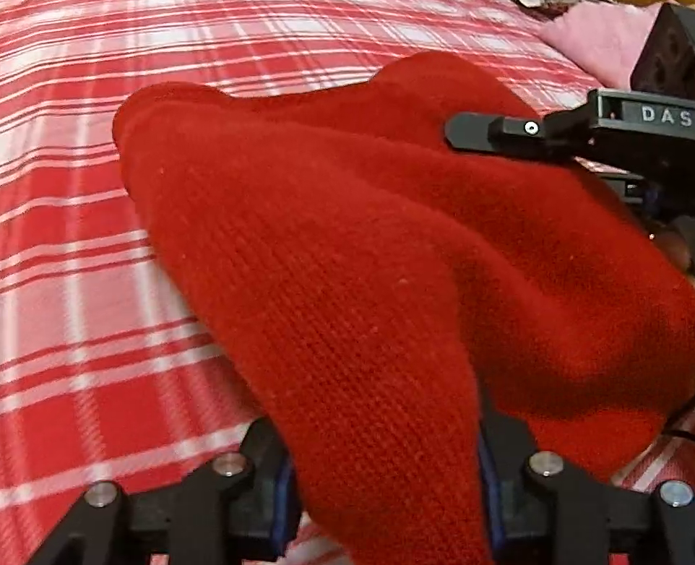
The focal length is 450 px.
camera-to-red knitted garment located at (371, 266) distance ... 96 mm
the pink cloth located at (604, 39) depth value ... 634 mm
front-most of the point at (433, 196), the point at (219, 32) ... The point at (433, 196)
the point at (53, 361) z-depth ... 162 mm
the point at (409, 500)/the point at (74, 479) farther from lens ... The point at (74, 479)
